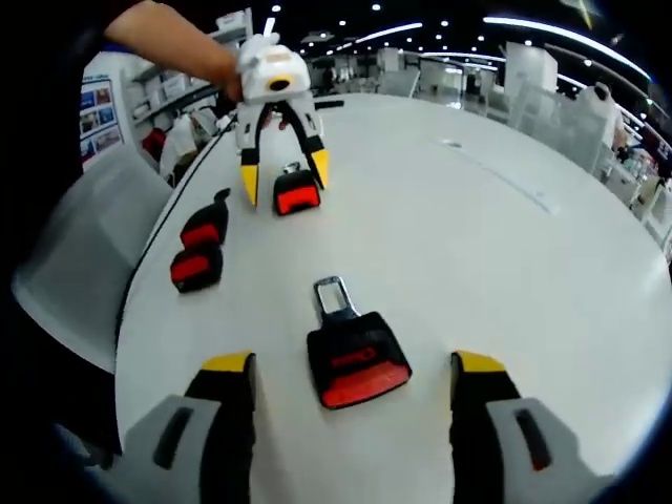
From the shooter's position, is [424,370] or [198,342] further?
[198,342]

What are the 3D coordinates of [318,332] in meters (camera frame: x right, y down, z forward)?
(-0.015, 0.044, 0.123)

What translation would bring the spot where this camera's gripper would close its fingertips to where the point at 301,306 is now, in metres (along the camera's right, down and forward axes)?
(-0.035, -0.026, 0.032)

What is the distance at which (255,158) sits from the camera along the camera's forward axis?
223 millimetres

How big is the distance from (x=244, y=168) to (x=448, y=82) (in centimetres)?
643.1

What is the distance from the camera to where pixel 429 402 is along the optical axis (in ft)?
0.33

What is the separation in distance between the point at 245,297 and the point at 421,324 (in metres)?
0.14

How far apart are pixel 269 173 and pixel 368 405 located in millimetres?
351

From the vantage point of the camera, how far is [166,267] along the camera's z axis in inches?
8.08

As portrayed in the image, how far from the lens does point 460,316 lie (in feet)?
0.45

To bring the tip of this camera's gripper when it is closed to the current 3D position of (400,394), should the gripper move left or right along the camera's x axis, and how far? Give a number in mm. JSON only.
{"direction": "right", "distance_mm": 29}

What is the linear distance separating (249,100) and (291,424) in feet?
0.93

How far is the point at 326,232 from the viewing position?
0.698 feet

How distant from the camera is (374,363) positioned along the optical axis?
0.333 feet

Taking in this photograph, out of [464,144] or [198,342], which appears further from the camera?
[464,144]

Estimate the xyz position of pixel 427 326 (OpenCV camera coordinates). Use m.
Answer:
(0.056, 0.046, 0.136)

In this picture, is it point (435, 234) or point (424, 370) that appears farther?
point (435, 234)

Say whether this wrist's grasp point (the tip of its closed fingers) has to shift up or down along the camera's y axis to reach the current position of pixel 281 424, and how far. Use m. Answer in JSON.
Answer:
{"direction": "down", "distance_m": 0.037}

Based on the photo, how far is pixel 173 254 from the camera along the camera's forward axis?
0.720 feet

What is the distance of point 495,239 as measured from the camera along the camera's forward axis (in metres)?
0.18

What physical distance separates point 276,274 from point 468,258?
0.17 m

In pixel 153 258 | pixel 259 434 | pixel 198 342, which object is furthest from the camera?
pixel 153 258

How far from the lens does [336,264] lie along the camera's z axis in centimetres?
18.3

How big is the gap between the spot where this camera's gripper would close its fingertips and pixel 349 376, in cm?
2.7

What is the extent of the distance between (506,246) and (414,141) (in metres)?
0.32

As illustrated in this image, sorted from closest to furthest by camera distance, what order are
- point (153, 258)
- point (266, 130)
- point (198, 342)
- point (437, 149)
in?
point (198, 342)
point (153, 258)
point (437, 149)
point (266, 130)

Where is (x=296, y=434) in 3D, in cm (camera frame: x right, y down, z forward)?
(-2.7, 10.2, 9.5)
